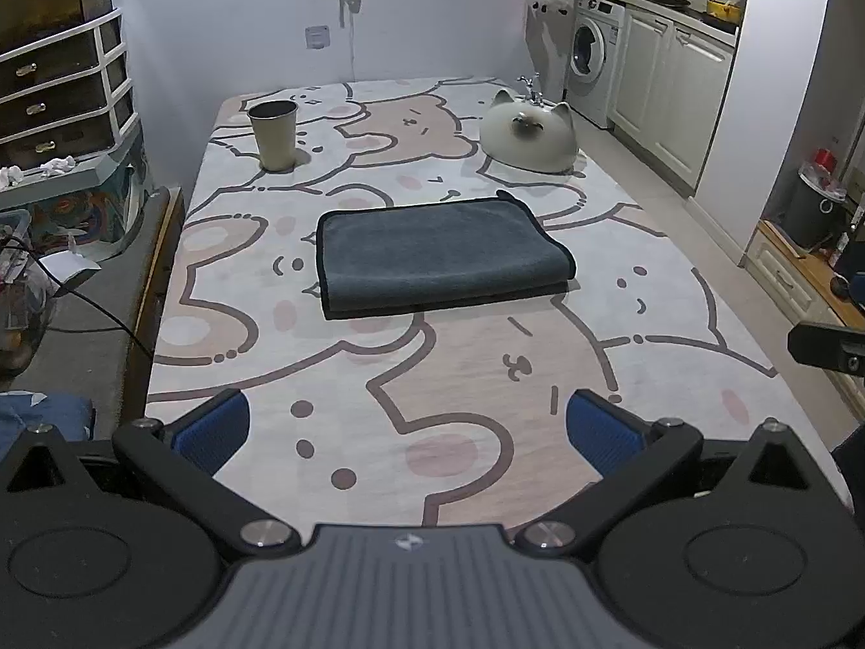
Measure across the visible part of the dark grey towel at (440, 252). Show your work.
True span ≈ 30.0 cm
Edges: (317, 268), (552, 239)
Apparent span = √((552 - 317)² + (268 - 239)²) = 237 px
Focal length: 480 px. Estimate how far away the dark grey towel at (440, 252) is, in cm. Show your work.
Distance from the camera = focal length · true span / apparent span = 480 · 30.0 / 237 = 60.8 cm
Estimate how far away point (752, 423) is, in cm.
40.8
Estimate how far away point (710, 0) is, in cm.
171.2
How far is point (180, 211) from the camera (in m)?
1.186
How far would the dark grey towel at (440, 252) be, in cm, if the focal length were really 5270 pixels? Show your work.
Distance from the camera = focal length · true span / apparent span = 5270 · 30.0 / 237 = 667.1 cm
